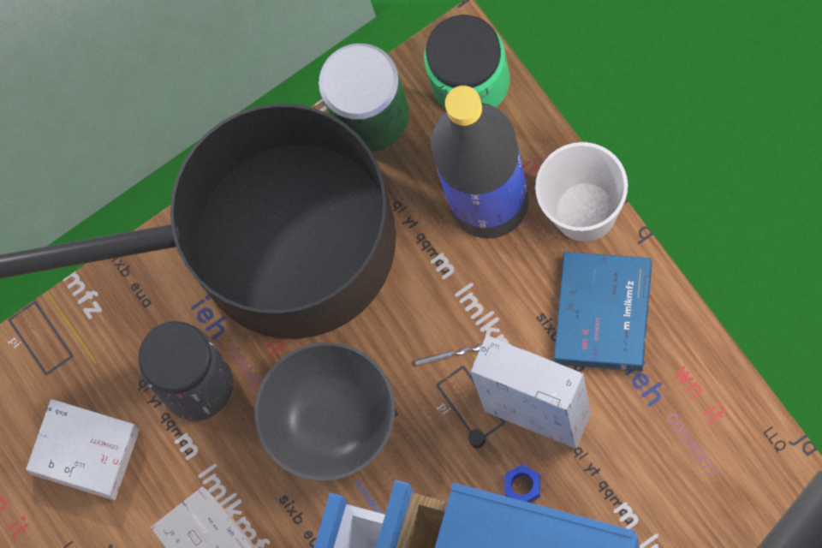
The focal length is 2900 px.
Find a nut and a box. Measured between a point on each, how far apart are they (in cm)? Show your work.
Nut: at (517, 473), depth ≈ 267.0 cm
Box: at (603, 311), depth ≈ 269.1 cm
Offset in the image plane ≈ 17.0 cm
Depth offset = 269.1 - 267.0 = 2.1 cm
Total distance = √(offset in the image plane² + depth offset²) = √(17.0² + 2.1²) = 17.1 cm
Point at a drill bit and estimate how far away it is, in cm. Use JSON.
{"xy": [445, 355], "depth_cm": 271.5}
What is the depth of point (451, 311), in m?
2.732
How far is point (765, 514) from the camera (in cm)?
265.4
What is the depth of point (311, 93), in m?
3.709
